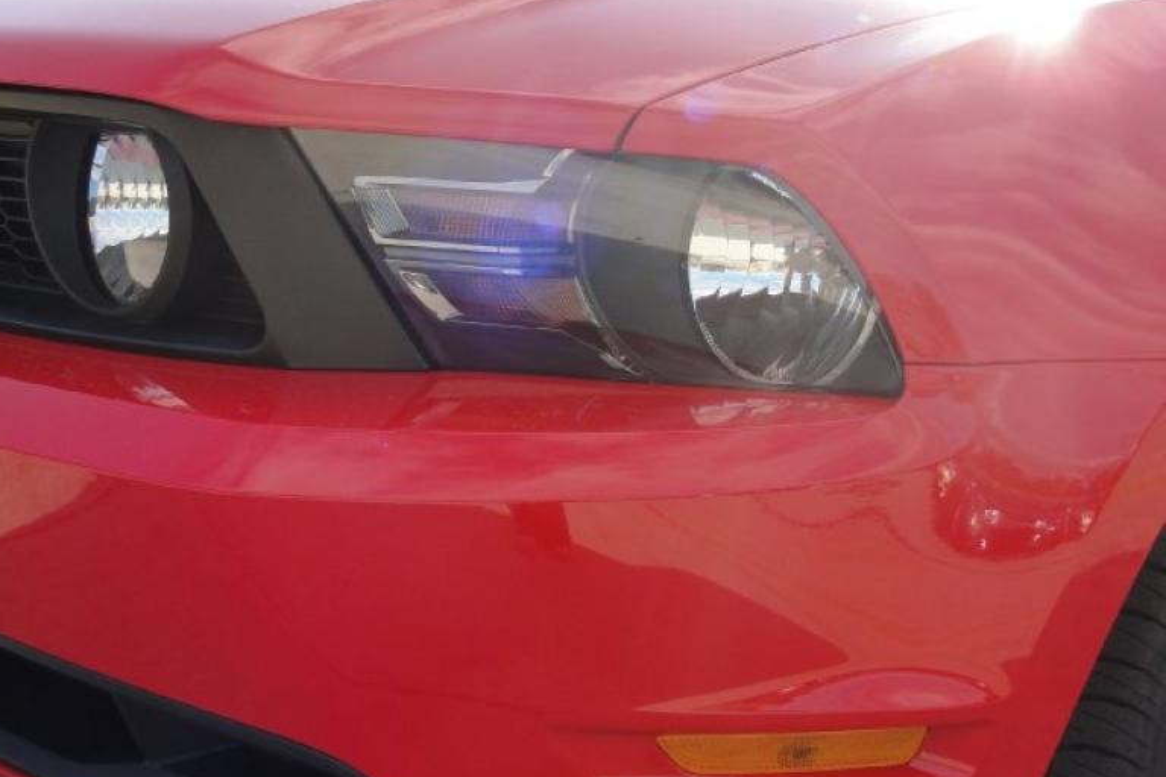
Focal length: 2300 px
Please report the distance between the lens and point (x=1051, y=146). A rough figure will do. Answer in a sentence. Its depth is about 5 ft.
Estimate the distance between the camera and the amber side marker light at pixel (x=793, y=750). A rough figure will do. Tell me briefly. 5 ft from the camera.
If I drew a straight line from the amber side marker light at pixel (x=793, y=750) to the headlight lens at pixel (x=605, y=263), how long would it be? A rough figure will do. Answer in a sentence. It's about 1 ft.
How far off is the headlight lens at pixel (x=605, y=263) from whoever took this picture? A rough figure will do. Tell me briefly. 5 ft or so.
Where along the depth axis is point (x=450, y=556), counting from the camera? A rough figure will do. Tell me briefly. Close to 4 ft.
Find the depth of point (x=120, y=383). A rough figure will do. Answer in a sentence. I'd estimate 5 ft.
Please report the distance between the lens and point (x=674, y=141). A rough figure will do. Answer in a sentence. Point (x=674, y=141) sits about 5 ft away.
